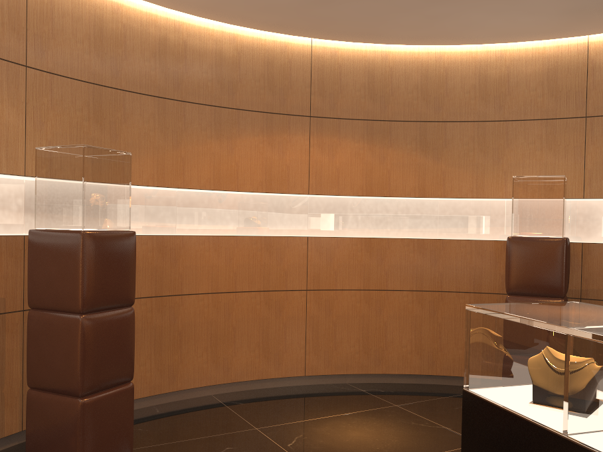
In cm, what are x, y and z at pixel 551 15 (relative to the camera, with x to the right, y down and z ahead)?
(204, -172, 482)

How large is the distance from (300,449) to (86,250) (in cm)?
198

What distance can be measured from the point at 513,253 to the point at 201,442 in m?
2.86

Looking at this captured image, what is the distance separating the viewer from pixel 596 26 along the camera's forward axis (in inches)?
199

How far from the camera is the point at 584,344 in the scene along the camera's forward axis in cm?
192

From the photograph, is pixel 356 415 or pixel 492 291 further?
pixel 492 291

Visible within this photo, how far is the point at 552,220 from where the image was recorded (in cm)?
474

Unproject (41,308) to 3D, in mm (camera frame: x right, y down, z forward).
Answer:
(-1566, 497, 3557)

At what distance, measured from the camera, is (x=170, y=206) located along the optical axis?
5.02m

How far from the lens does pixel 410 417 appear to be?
4.78 meters

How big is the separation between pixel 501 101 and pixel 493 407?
3987 mm

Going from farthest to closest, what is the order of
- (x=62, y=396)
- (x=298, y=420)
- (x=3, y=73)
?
(x=298, y=420) > (x=3, y=73) > (x=62, y=396)

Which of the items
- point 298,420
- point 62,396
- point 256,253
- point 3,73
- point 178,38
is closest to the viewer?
point 62,396

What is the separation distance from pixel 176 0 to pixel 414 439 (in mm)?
3831

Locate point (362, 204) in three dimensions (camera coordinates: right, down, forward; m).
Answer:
(0.60, -0.21, 5.77)

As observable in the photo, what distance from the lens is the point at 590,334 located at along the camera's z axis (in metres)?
1.90

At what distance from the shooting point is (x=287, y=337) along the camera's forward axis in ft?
18.4

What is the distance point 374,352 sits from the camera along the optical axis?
18.9 feet

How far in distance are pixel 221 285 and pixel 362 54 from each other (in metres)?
2.60

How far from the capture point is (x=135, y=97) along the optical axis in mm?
4781

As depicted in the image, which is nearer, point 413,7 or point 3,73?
point 3,73

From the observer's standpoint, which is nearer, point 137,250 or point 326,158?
point 137,250

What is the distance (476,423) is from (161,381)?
10.5 feet
